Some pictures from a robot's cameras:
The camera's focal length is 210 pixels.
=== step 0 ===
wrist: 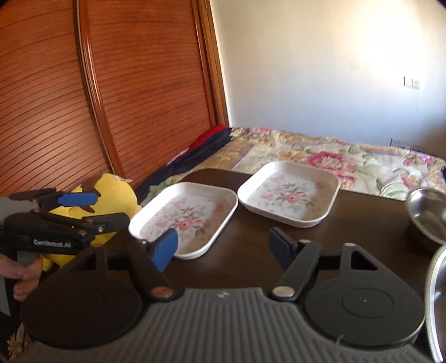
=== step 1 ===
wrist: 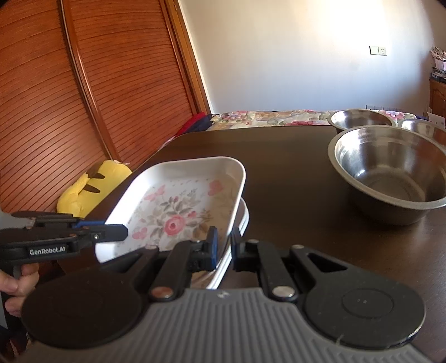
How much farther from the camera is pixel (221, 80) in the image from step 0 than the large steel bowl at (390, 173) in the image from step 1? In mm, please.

1860 mm

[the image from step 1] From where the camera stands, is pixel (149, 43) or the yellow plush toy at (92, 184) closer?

The yellow plush toy at (92, 184)

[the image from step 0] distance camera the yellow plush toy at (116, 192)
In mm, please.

620 mm

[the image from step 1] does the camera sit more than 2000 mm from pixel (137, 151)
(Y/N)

N

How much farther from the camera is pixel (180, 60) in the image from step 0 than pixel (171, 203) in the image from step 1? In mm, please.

737 mm

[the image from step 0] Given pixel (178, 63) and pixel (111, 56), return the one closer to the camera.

Pixel (111, 56)

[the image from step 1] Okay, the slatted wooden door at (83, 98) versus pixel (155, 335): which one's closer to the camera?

Pixel (155, 335)

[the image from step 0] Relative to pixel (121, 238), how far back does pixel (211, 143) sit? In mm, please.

856 mm

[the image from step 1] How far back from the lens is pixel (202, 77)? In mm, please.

2258 mm

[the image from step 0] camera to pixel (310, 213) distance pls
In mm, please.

290 mm

